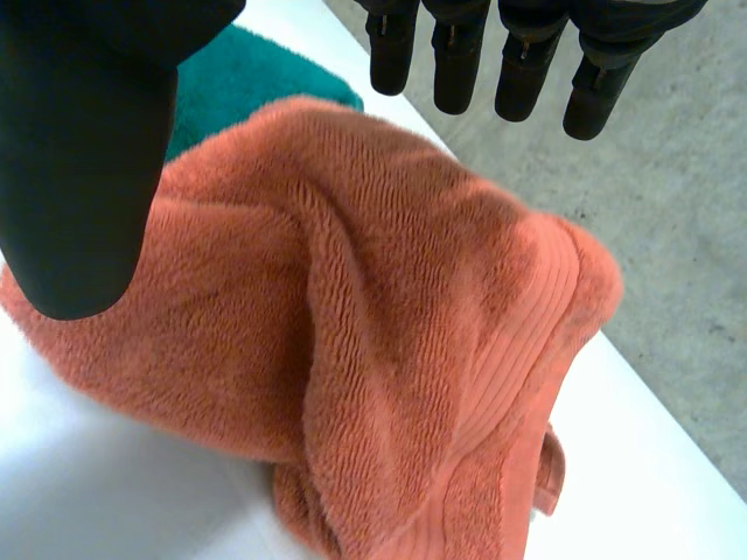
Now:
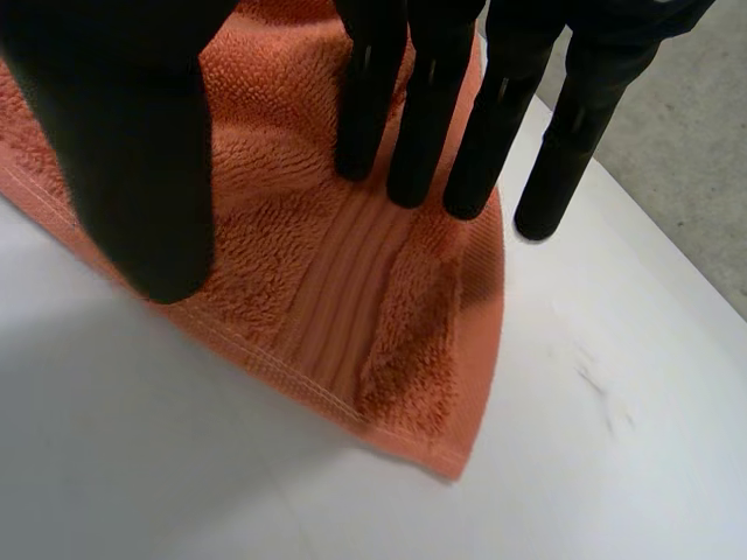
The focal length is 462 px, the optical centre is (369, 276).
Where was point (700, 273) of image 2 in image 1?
[658, 400]
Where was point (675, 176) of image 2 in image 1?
[636, 318]
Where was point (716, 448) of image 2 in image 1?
out of view
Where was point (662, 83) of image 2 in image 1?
[624, 242]
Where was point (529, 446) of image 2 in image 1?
out of view
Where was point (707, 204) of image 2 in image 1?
[662, 344]
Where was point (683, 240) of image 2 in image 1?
[643, 371]
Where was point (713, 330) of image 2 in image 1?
[665, 476]
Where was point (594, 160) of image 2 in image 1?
hidden
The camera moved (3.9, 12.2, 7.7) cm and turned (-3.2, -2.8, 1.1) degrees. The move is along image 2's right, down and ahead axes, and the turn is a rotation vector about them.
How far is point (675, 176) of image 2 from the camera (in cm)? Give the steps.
Same point in image 1: (636, 318)
Lens distortion: small
With the camera's turn undone = (636, 318) rotated by (3.2, 2.8, -1.1) degrees = (667, 287)
Disparity in y = 287 - 176 = 111 px
Pixels from centre = 287 - 276 = 11 px
Depth = (focal length * move down - pixels from centre * move ahead) / disparity = (462 * 12.2 - 11 * 7.7) / 111 = (5636.4 - 84.7) / 111 = 5551.7 / 111 = 50.0 cm
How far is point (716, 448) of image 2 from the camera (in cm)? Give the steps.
Same point in image 1: out of view, so can't triangulate
Depth ≈ 23.9 cm
